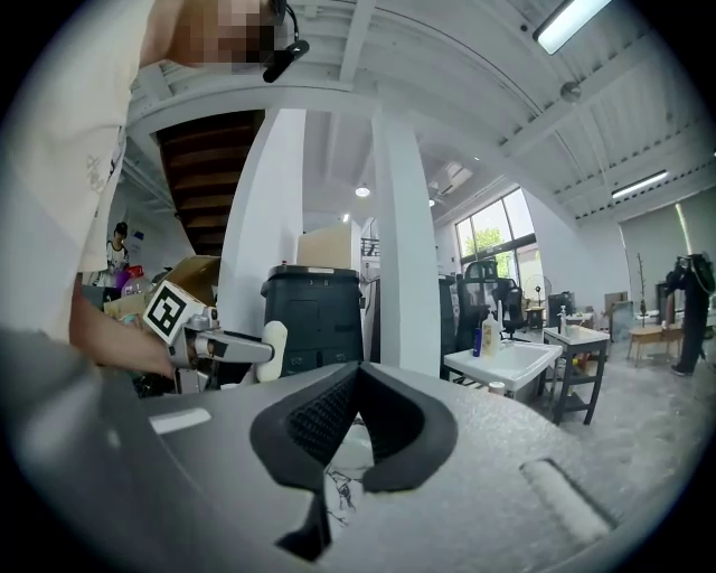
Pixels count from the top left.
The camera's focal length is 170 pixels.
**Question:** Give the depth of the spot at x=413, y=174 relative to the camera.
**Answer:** 794 mm

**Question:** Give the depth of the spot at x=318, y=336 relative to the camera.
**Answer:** 832 mm

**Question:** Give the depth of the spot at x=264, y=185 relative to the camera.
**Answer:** 999 mm

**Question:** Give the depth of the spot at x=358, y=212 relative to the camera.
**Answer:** 6501 mm

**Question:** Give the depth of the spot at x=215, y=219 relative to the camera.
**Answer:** 1695 mm

